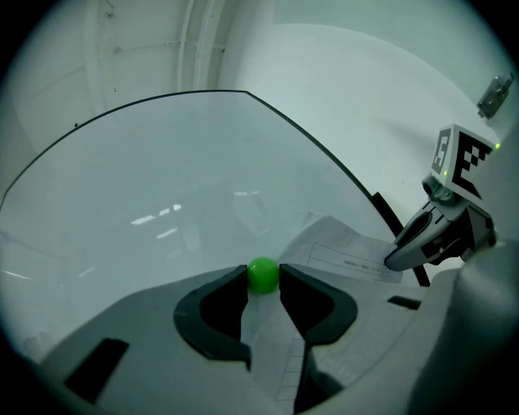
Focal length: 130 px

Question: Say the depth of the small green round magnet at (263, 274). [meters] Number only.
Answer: 0.101

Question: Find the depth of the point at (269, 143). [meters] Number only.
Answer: 0.221

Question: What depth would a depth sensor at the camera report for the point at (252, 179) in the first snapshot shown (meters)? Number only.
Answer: 0.161

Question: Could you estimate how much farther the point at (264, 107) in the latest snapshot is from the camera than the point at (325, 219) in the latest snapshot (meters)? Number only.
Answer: 0.177

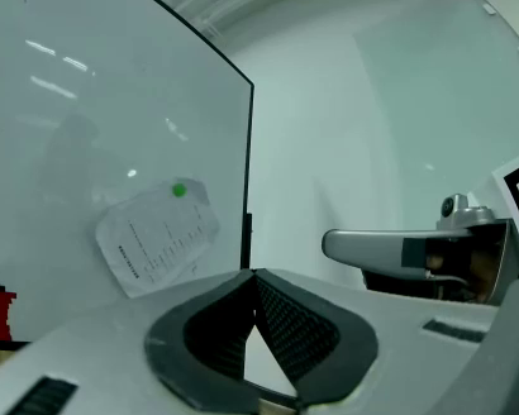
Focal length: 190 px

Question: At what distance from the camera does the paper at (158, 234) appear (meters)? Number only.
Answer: 0.406

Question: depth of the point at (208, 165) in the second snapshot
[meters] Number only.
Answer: 0.537

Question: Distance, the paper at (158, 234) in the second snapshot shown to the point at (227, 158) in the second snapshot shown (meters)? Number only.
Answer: 0.326

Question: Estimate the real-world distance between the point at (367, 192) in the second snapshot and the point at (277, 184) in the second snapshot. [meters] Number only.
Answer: 0.499

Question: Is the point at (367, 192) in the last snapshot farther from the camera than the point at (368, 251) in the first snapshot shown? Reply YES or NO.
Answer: YES

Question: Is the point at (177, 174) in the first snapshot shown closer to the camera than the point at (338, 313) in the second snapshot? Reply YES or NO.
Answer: NO

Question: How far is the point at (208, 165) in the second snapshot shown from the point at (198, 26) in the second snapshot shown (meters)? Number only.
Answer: 2.269

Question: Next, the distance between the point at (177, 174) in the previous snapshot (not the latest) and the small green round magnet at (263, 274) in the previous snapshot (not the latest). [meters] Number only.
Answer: 0.146

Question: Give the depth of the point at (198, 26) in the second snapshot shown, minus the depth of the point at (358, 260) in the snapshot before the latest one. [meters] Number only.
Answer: 1.426

